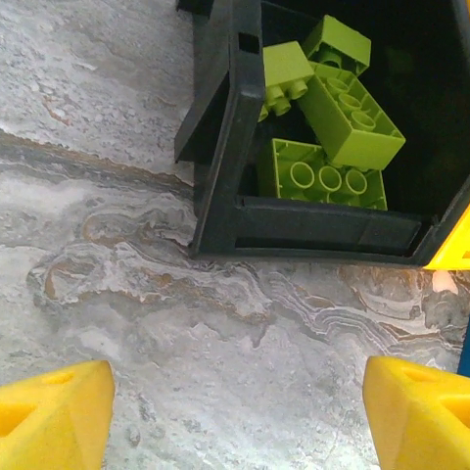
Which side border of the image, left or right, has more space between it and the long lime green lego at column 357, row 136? Left
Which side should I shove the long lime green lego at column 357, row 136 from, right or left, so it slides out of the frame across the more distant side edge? Right
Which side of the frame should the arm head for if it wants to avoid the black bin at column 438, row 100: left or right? Left
